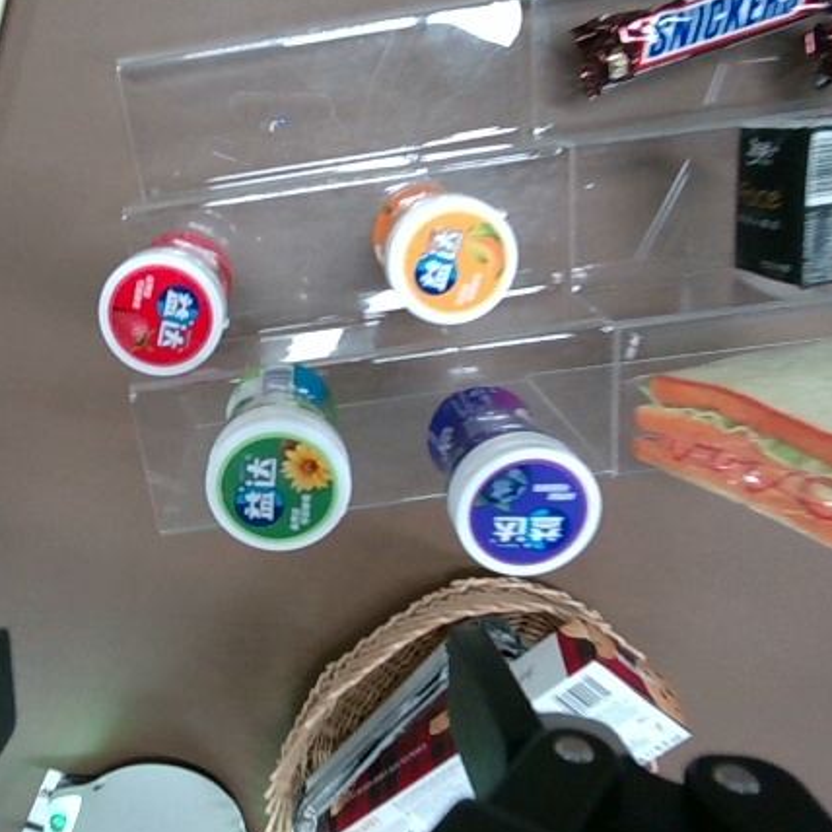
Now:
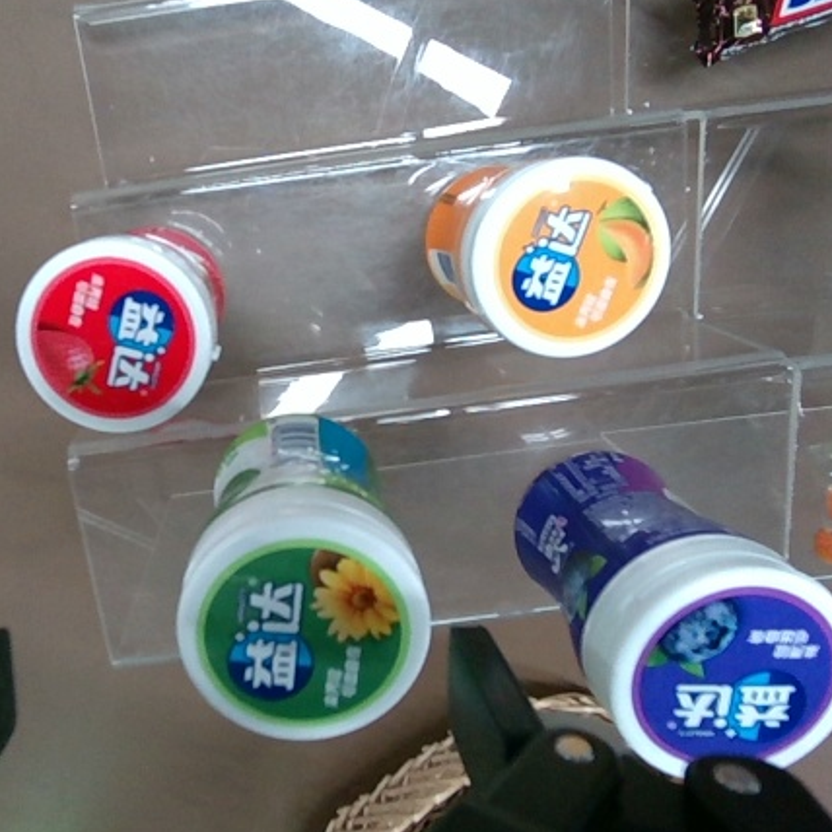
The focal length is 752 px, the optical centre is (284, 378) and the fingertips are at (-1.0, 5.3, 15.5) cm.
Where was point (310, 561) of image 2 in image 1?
[280, 445]
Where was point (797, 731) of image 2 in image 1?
[566, 544]
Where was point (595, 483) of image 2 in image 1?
[474, 405]
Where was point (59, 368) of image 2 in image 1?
[126, 335]
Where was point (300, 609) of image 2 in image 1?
[275, 473]
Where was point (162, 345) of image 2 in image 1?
[191, 319]
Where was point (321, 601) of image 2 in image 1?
[287, 468]
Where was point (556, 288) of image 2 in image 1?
[443, 280]
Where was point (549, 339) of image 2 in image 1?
[440, 312]
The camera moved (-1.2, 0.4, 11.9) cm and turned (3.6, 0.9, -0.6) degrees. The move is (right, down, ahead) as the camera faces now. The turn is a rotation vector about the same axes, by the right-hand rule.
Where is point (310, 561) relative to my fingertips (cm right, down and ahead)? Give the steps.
Match in image 1: (280, 445)
Lens distortion: small
Corrected for the turn = (280, 445) rotated by (-3.6, -0.9, 0.6) degrees = (267, 493)
Shift in y = 493 − 561 = -68 px
Pixels from centre = 493 − 378 = 115 px
Depth = (focal length × move down − pixels from centre × move ahead) ÷ shift = (752 × 0.4 − 115 × 11.9) ÷ (-68) = (300.8 − 1368.5) ÷ (-68) = -1067.7 ÷ (-68) = 15.7 cm
Right of the camera = (x − centre x) × depth ÷ focal length = (310 − 284) × 15.7 ÷ 752 = 0.5 cm
Down from the camera = (y − centre y) × depth ÷ focal length = (561 − 378) × 15.7 ÷ 752 = 3.8 cm
From the fingertips = (right, down, depth) − fingertips = (0.5, 3.8, 15.7) − (-1.0, 5.3, 15.5) = (1.5, -1.5, 0.2) cm
Between the fingers? maybe
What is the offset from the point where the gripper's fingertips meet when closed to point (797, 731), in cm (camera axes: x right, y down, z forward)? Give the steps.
Match in image 1: (566, 544)
Lens distortion: small
Corrected for the turn = (566, 544) rotated by (-3.6, -0.9, 0.6) degrees = (555, 596)
Shift in x = 555 − 797 = -242 px
Pixels from centre = 555 − 284 = 271 px
Depth = (focal length × move right − pixels from centre × move ahead) ÷ shift = (752 × (-1.2) − 271 × 11.9) ÷ (-242) = (-902.4 − 3224.9) ÷ (-242) = -4127.3 ÷ (-242) = 17.1 cm
Right of the camera ≈ 11.9 cm
Down from the camera ≈ 8.1 cm
From the fingertips = (right, down, depth) − fingertips = (11.9, 8.1, 17.1) − (-1.0, 5.3, 15.5) = (12.9, 2.8, 1.6) cm
Between the fingers? no
